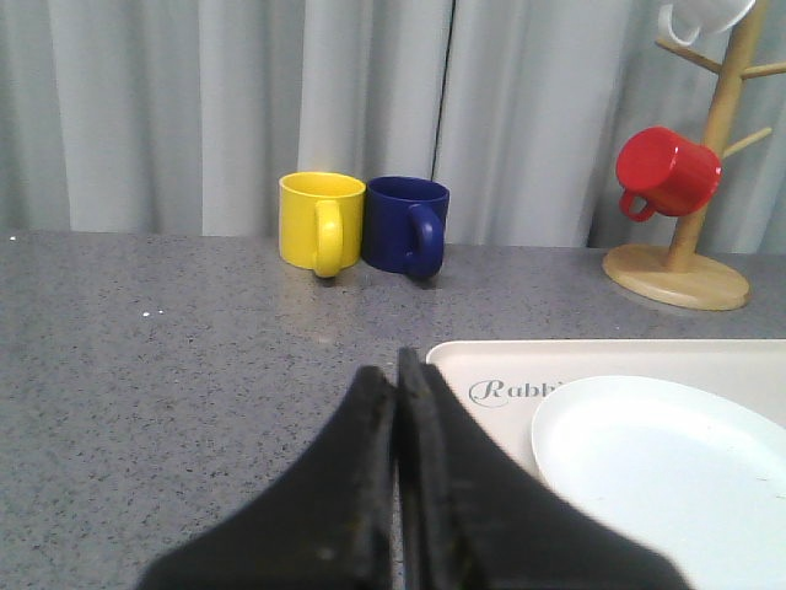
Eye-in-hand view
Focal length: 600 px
Query: Can you estimate how far the blue mug near x=405, y=209 is from the red mug near x=665, y=169? Tell me briefly.
Result: Close to 24.2 cm.
Query: Straight-line distance, the yellow mug near x=321, y=212 to the plate near x=676, y=466? Tell me briefly.
Result: It comes to 35.8 cm.
Query: Give your best guess for how wide the yellow mug near x=321, y=212 is. Tell me briefly.
Result: About 8.4 cm across.
